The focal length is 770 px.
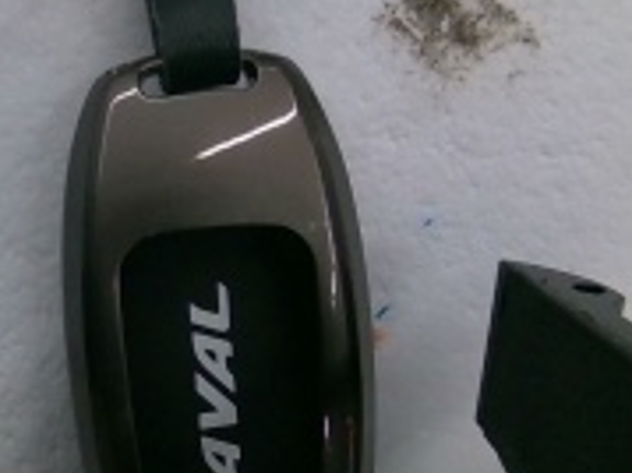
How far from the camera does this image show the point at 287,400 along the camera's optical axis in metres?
0.092

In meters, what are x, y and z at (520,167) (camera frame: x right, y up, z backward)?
(0.030, 0.010, -0.128)

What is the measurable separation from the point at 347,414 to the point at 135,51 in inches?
2.40

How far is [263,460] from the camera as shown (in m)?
0.104

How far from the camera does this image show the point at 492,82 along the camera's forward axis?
12.6 centimetres

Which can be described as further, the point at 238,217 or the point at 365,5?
the point at 365,5

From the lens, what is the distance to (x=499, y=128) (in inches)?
4.99

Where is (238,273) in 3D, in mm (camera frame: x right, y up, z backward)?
(-10, -4, -93)

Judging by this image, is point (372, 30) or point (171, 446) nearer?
point (171, 446)

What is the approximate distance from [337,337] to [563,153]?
5.6 cm

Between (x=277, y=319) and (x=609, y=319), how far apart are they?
1.32 inches

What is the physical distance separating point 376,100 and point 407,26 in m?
0.012

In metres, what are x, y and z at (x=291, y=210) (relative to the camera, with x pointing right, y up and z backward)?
(-0.003, 0.003, -0.100)

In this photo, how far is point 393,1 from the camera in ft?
0.400

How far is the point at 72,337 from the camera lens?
3.50 inches

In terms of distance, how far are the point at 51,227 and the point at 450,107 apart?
64 millimetres

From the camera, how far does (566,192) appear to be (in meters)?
0.130

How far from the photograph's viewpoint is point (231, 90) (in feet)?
0.335

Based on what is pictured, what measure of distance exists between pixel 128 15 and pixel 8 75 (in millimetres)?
20

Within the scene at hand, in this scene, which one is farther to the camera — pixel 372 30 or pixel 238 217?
pixel 372 30

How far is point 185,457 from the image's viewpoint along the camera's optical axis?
0.335 feet
